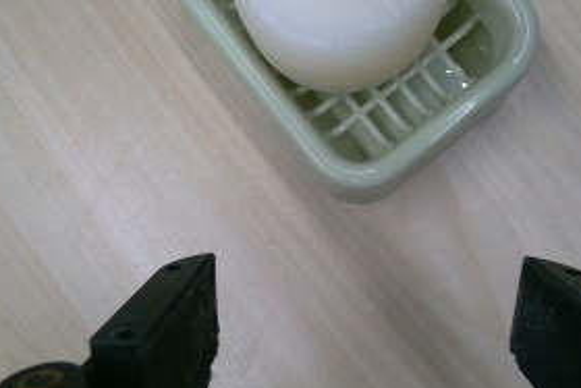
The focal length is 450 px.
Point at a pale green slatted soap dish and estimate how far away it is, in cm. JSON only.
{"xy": [366, 133], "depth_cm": 16.1}
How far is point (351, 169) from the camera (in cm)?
14.2
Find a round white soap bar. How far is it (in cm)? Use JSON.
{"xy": [339, 44], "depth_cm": 12.3}
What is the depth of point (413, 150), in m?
0.141
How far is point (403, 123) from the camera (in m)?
0.155
